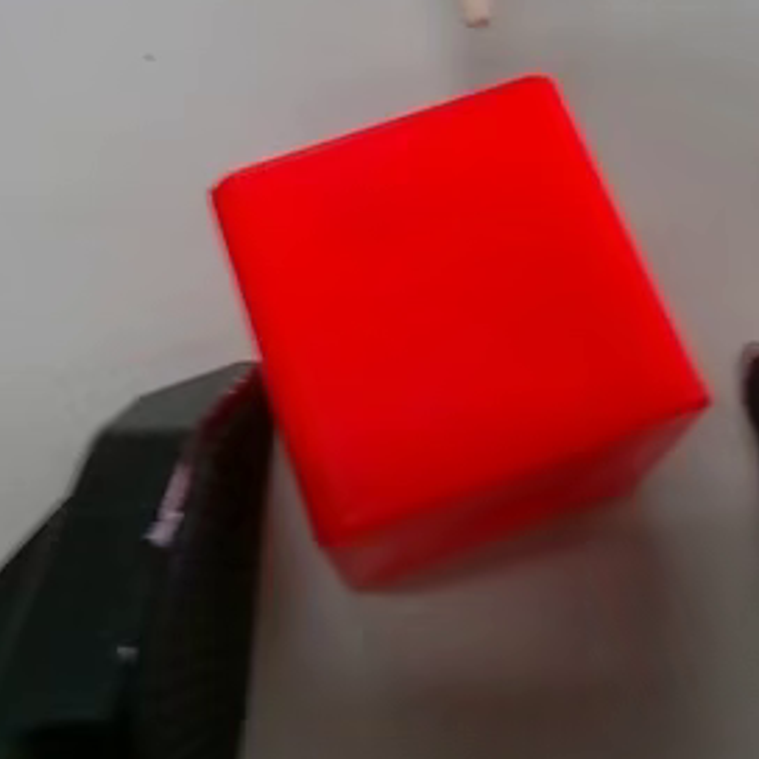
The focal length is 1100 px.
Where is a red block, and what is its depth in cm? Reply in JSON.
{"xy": [478, 372], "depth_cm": 7.6}
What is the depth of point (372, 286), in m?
0.079
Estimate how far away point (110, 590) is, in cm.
6.5
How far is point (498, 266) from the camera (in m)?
0.079
